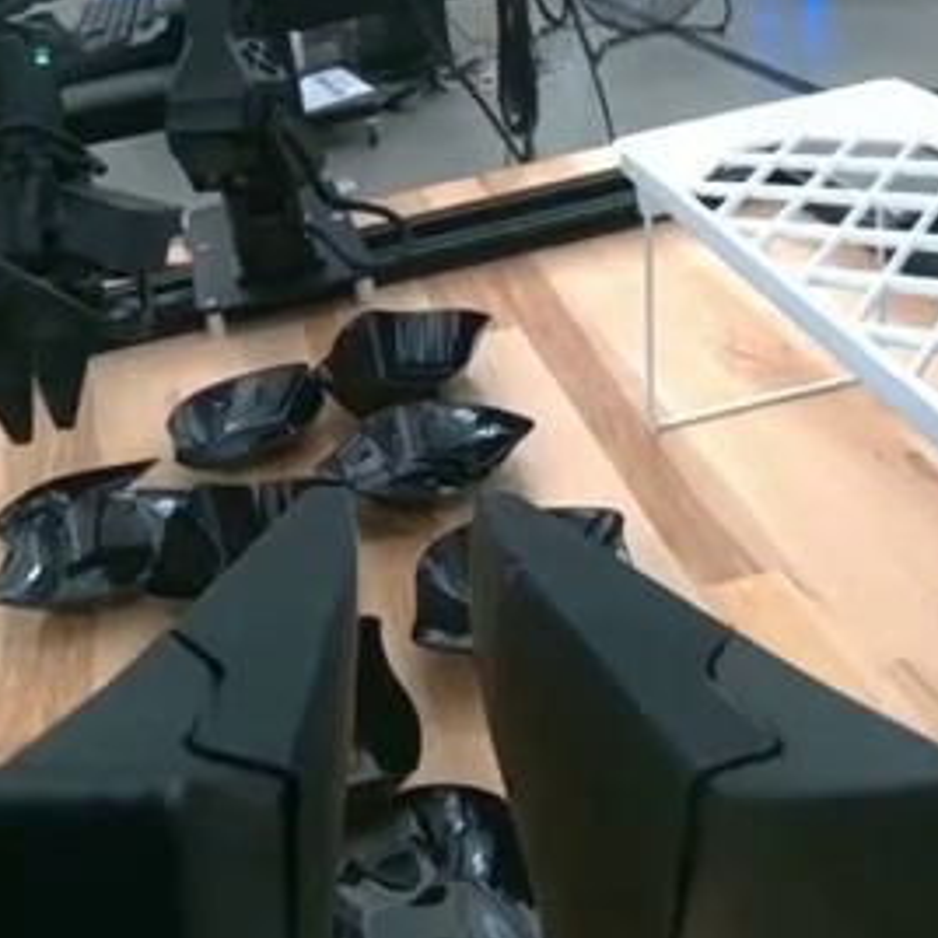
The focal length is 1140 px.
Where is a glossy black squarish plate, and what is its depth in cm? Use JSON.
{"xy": [425, 446], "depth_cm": 57.1}
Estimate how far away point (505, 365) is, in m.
0.661
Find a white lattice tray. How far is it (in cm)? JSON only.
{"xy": [915, 225], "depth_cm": 39.9}
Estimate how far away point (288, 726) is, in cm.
6.3
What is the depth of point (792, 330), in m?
0.630
